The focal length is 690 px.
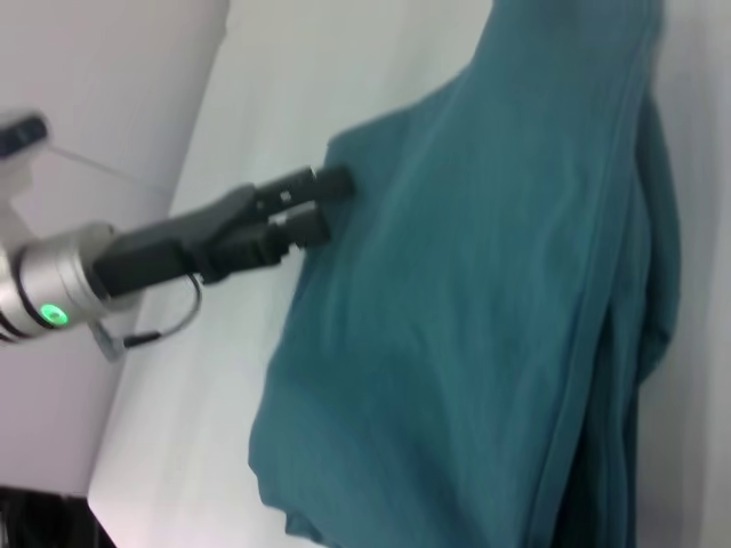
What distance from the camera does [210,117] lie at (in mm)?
840

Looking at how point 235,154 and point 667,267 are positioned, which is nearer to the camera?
point 667,267

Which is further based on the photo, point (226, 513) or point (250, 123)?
point (250, 123)

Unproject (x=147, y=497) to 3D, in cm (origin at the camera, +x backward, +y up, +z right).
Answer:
(-64.9, -20.4, -20.9)

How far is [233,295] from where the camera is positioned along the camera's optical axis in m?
0.605

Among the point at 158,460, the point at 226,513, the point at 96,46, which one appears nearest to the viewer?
the point at 226,513

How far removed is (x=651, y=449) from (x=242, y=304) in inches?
15.77

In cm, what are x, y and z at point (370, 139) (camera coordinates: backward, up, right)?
(-42.3, 8.5, -0.1)

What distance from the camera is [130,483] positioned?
706mm

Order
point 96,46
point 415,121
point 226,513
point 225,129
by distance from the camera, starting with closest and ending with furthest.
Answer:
point 415,121 → point 226,513 → point 225,129 → point 96,46

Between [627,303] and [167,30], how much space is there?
2.743 feet

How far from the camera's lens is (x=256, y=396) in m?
0.506

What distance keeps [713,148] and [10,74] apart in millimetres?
835

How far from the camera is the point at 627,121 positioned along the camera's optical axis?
0.885 feet

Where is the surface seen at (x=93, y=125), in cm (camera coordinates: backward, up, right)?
(-89.3, 19.6, -35.7)

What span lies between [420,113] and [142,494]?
0.478 m

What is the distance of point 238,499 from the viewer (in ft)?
1.594

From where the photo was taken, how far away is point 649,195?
25.9 cm

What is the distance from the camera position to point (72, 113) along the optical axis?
0.879m

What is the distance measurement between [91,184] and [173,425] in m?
0.404

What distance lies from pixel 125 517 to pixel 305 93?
1.473 ft

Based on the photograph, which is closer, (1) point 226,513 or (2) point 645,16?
(2) point 645,16

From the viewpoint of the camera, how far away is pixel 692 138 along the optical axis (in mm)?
250
